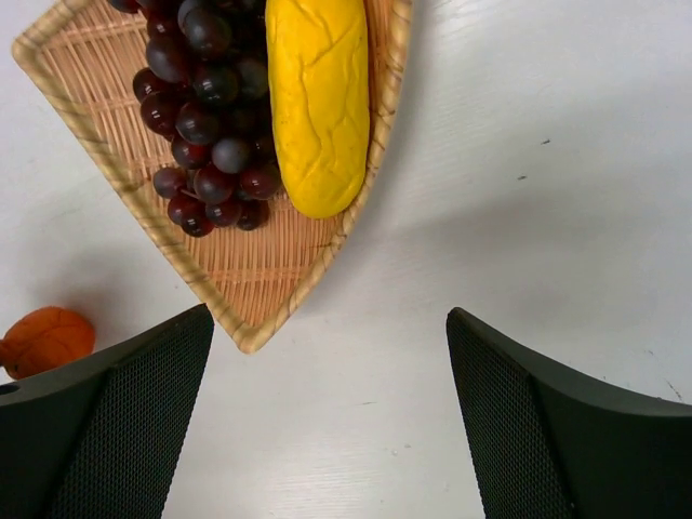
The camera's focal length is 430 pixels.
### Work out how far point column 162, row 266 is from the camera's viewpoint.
33.7 cm.

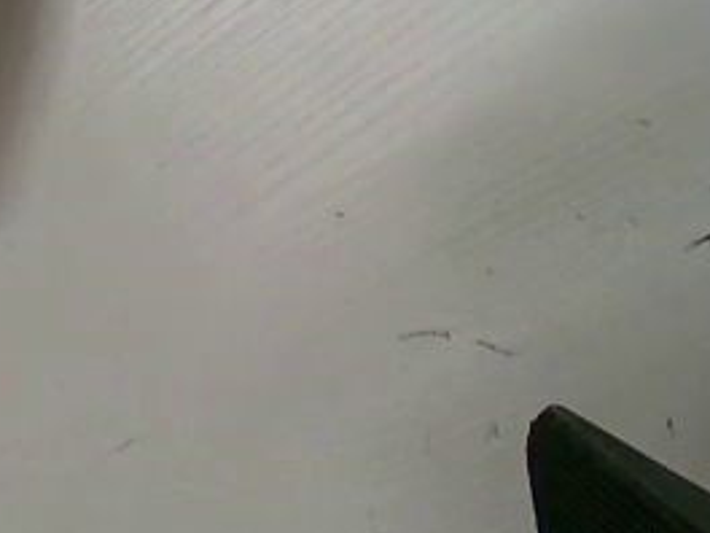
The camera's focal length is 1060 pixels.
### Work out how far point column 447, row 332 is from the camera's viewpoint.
32.7 cm.

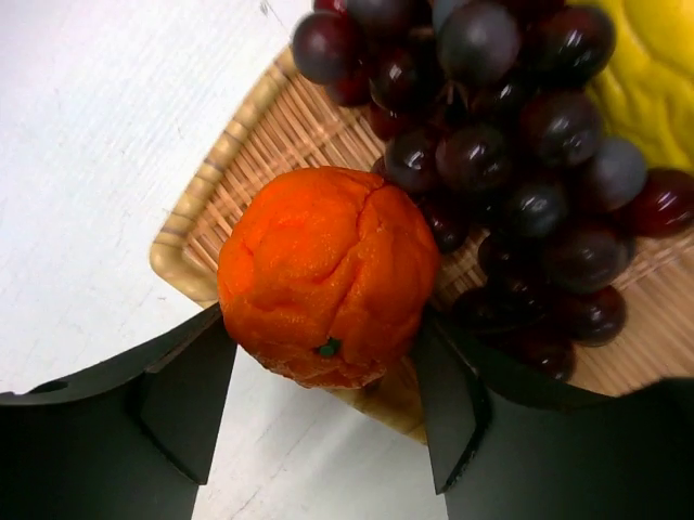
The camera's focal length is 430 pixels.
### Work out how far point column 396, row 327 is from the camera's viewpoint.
11.2 cm.

